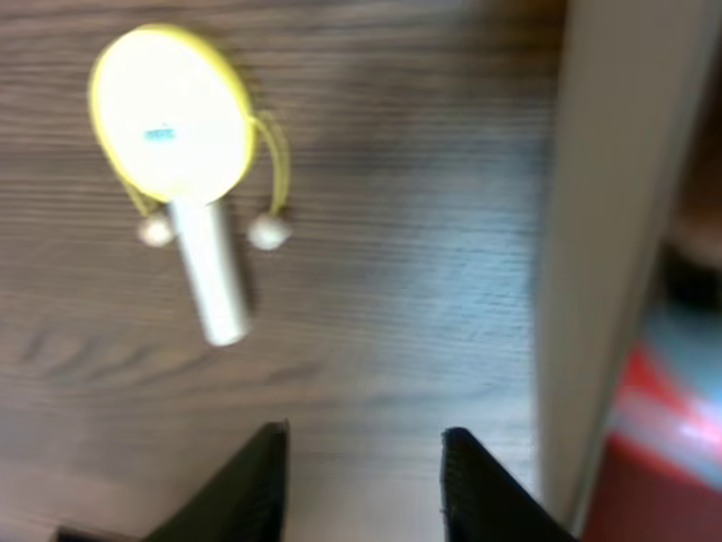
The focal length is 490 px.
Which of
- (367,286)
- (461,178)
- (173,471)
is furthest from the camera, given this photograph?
(173,471)

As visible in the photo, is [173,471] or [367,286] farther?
[173,471]

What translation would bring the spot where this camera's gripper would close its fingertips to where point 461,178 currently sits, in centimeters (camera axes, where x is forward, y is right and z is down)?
(4.4, 2.8, -6.0)

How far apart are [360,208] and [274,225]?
2.8 cm

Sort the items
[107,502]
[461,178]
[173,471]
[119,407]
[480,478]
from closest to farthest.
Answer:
[480,478] < [461,178] < [119,407] < [173,471] < [107,502]

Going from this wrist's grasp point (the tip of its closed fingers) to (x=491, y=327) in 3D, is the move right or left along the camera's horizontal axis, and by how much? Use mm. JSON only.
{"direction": "right", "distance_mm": 44}

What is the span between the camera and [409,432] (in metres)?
0.205

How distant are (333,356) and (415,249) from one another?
0.061 meters

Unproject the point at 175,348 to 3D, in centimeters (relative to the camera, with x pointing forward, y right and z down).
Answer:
(21.4, -8.1, 3.4)

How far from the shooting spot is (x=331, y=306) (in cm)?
17.8

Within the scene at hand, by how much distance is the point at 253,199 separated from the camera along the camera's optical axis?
0.161 m

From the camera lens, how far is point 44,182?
0.593 feet

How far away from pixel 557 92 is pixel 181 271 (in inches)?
5.61

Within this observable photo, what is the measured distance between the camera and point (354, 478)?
23.3 cm

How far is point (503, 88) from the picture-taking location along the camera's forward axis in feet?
0.405

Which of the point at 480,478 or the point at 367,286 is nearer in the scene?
the point at 480,478

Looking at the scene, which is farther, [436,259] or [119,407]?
[119,407]

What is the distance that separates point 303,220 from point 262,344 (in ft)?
0.205

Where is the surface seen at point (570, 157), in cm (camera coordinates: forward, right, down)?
(12.4, 5.4, -2.9)

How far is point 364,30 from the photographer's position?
0.124 meters

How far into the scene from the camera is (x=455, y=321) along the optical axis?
6.58 inches

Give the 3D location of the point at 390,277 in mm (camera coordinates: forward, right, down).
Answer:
(164, 10, 2)

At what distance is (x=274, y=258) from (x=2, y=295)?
0.146m

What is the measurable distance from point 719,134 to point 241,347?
0.172 meters

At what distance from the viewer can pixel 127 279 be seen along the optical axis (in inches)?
7.78

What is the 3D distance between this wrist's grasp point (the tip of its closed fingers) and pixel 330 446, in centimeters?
13.8

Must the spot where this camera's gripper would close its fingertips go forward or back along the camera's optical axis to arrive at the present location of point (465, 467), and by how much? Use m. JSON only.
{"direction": "back", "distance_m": 0.020}
